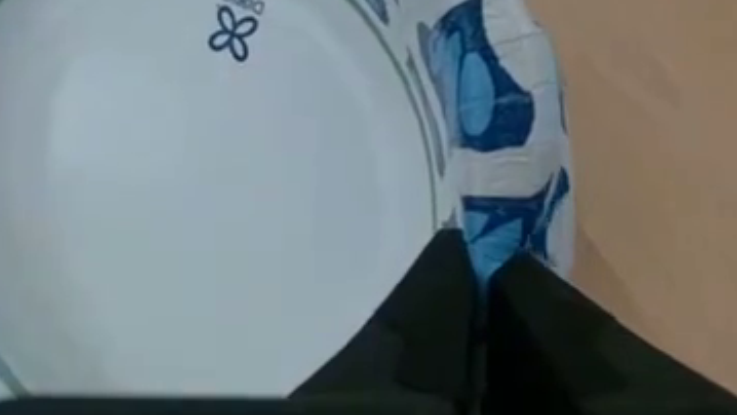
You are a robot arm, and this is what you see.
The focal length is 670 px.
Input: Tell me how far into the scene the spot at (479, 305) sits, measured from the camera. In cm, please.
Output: 9.1 cm
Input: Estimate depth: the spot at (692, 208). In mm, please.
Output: 184 mm
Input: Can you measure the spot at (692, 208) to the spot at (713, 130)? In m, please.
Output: 0.023 m
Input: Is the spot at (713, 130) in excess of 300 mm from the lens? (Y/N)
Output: N
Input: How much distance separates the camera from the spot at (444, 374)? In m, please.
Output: 0.065 m
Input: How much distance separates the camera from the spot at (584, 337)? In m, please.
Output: 0.070 m
